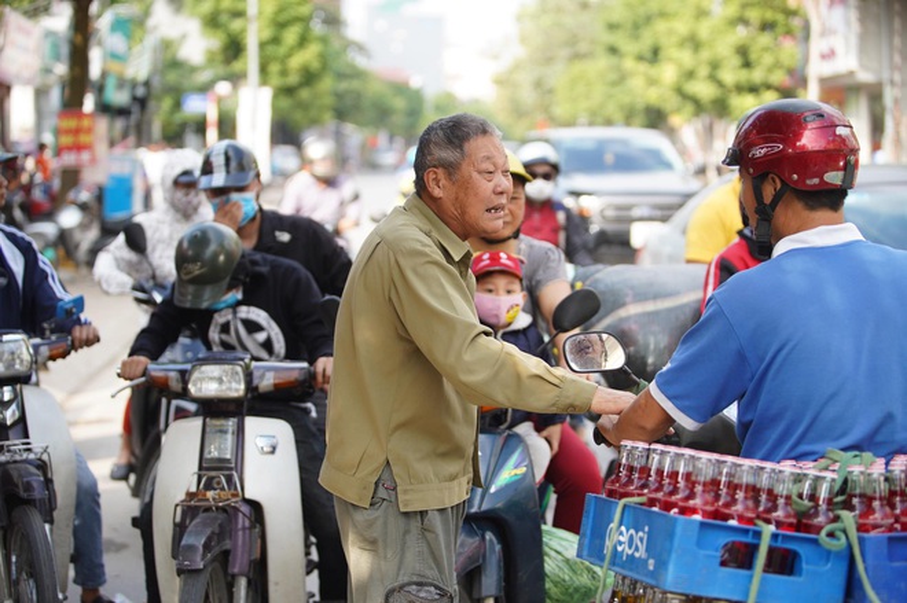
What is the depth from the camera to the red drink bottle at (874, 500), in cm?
270.5
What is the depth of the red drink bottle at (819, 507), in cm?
268.6
